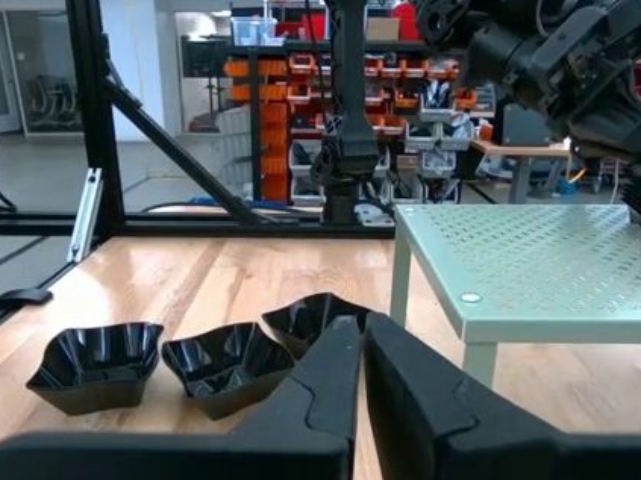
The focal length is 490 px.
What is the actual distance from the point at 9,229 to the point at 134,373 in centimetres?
53.0

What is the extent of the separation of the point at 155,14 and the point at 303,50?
66.56 inches

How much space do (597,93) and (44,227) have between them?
0.77m

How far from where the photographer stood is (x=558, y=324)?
0.23 metres

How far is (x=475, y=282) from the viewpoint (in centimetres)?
26.9

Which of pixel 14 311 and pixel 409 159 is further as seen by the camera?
pixel 409 159

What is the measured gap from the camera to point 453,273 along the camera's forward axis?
281 millimetres

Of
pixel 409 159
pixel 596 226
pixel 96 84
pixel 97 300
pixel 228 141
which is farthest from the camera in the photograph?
pixel 228 141

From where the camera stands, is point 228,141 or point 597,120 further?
point 228,141

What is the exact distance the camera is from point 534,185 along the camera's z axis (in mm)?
3092

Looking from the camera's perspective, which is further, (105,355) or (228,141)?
(228,141)

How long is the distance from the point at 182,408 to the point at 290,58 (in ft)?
8.05

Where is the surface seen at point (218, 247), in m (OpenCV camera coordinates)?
(-0.150, 0.011, 0.723)

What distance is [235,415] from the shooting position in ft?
1.19

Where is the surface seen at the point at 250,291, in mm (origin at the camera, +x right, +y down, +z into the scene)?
(-83, 61, 578)

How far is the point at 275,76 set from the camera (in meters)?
2.64

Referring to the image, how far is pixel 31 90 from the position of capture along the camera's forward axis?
3876 millimetres

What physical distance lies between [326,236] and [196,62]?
10.712ft

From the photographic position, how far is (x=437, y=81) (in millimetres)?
2308

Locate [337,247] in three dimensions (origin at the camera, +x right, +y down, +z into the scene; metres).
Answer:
(0.024, 0.011, 0.730)

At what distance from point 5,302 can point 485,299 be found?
51.8 cm

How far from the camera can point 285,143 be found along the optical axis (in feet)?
8.65

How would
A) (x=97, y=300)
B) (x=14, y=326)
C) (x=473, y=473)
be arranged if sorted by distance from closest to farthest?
(x=473, y=473)
(x=14, y=326)
(x=97, y=300)
